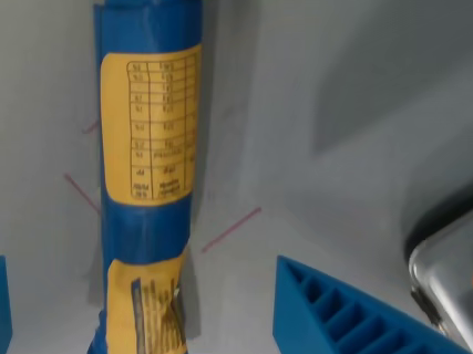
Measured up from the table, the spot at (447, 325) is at sixteen millimetres.
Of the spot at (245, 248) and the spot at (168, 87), the spot at (168, 87) is higher.
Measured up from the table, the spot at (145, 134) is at thirty-one millimetres.
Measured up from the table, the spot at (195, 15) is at twenty-five millimetres.
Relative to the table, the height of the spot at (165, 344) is twenty-seven millimetres.
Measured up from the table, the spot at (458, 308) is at twenty millimetres.
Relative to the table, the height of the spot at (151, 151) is thirty-two millimetres.
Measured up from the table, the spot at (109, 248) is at twenty-three millimetres.
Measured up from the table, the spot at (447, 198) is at zero millimetres.
